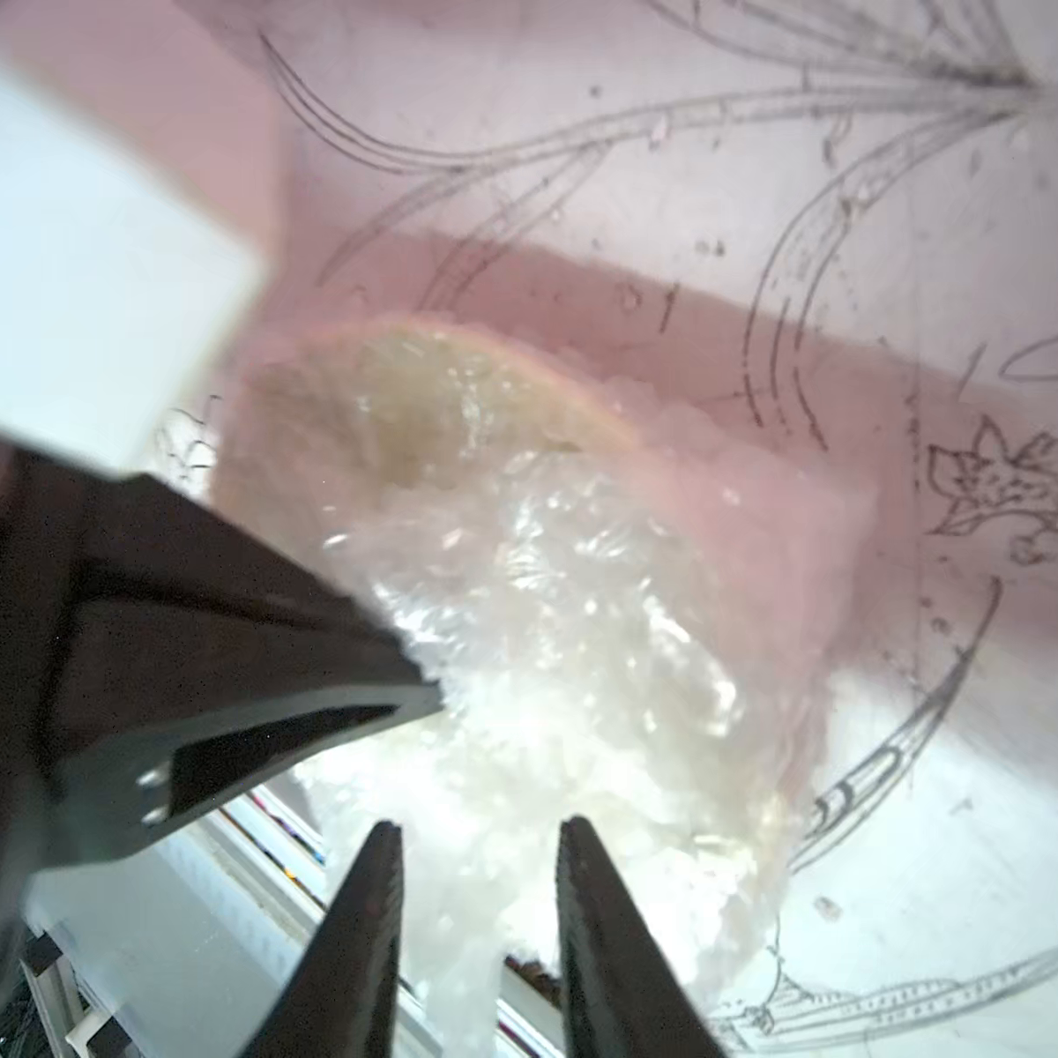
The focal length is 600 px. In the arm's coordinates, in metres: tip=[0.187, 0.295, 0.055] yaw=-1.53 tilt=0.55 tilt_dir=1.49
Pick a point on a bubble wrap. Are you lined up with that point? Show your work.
Bubble wrap: at (618, 604)
Going straight down, the gripper lands at: (565, 730)
Error right in the image: about 0.006 m
Error up in the image: about 0.027 m
Image right, in the arm's axes = (cos(yaw), sin(yaw)) = (cos(-1.53), sin(-1.53)) = (0.041, -0.999)
Image up, in the arm's axes = (-sin(yaw), cos(yaw)) = (0.999, 0.041)
Move = error right * image right + error up * image up = 0.006 * (0.041, -0.999) + 0.027 * (0.999, 0.041) = (0.027, -0.005) m
New position = tip + move = (0.187, 0.295) + (0.027, -0.005) = (0.214, 0.290) m
Length of the move = sqrt(0.027^2 + (-0.005)^2) = 0.027 m
Lined up (within 0.02 m)? 0.027 >= 0.02, so no
